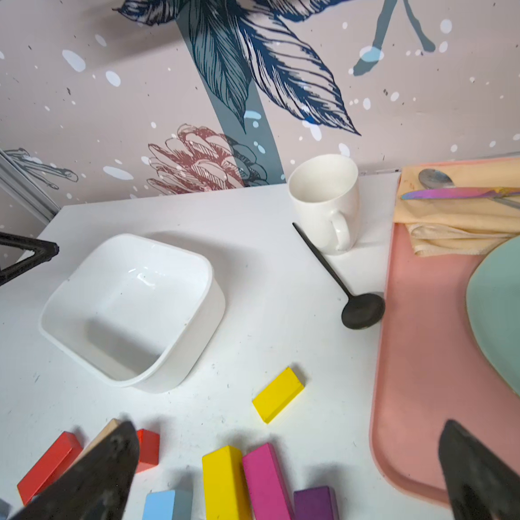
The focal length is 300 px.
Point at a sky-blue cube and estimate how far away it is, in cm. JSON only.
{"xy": [166, 510], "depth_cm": 25.8}
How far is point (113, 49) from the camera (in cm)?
45.9
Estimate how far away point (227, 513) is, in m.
0.24
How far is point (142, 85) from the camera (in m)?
0.49
